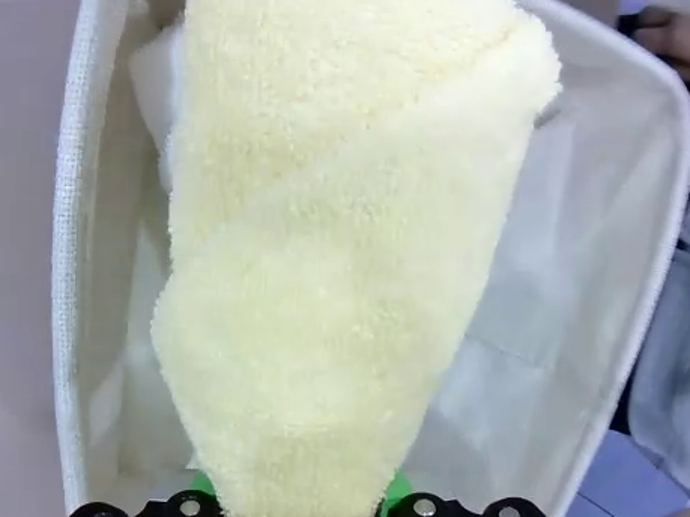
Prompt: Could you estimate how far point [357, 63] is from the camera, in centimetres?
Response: It's roughly 8.5 cm from the lens.

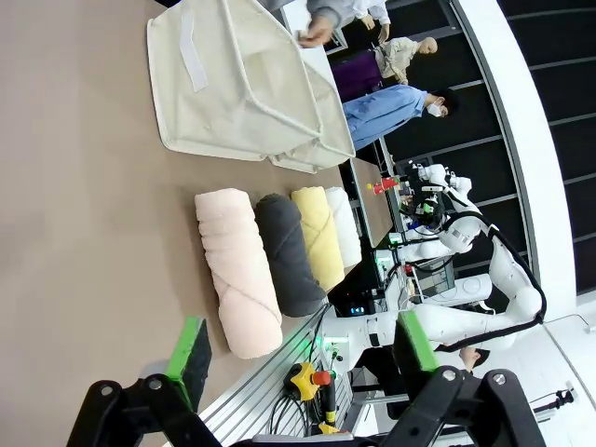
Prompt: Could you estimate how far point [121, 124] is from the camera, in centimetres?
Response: It's roughly 34.0 cm from the lens.

